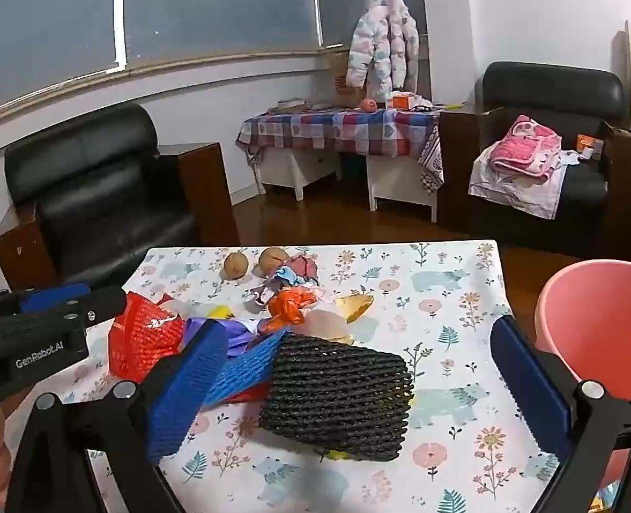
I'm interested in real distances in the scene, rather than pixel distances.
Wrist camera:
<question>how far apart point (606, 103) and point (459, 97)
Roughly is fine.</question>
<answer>0.88 meters.</answer>
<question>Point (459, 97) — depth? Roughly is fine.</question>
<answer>1.64 meters.</answer>
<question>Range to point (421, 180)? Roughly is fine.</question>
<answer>1.38 meters.</answer>
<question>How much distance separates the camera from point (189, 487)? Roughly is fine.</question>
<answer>0.18 meters.</answer>
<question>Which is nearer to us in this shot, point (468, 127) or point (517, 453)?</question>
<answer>Point (517, 453).</answer>
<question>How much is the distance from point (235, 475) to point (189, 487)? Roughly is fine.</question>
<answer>0.04 meters.</answer>
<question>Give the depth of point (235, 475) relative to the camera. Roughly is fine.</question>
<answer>0.20 meters.</answer>
